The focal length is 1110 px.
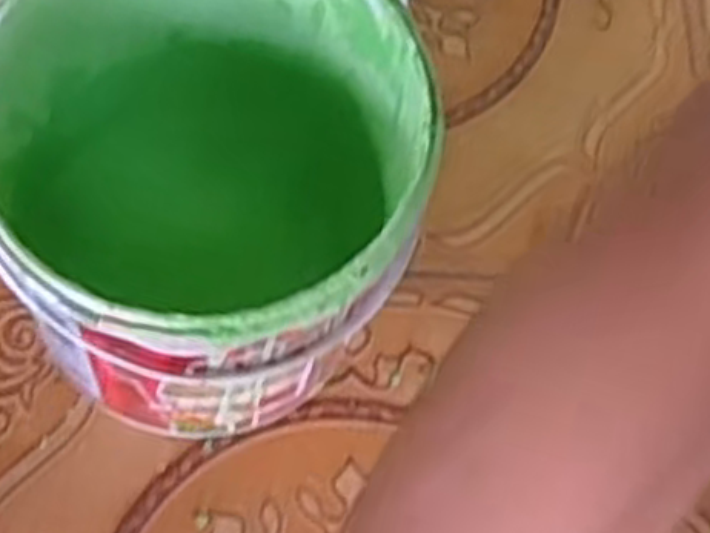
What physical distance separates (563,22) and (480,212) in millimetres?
137

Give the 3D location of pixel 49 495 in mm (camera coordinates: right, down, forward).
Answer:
(-148, 111, 540)

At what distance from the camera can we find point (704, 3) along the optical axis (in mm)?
679

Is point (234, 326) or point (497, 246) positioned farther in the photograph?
point (497, 246)

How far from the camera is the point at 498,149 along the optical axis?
0.632 meters

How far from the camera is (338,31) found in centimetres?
48.8

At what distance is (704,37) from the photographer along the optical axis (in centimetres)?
66.7

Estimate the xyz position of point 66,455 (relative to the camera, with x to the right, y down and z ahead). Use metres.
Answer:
(-0.142, 0.093, 0.546)

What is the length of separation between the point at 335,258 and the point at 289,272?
0.026 meters

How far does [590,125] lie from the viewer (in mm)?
641

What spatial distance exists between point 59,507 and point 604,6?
0.420 metres

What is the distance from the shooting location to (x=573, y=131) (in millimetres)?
639

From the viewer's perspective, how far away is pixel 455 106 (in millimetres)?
640

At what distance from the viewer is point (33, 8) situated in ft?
1.429

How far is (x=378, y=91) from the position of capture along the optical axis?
484mm

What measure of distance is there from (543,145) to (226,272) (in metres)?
0.194

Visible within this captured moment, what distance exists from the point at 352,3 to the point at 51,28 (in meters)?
0.127

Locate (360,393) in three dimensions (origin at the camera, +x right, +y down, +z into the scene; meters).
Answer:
(0.002, 0.065, 0.576)

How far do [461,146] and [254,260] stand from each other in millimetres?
136
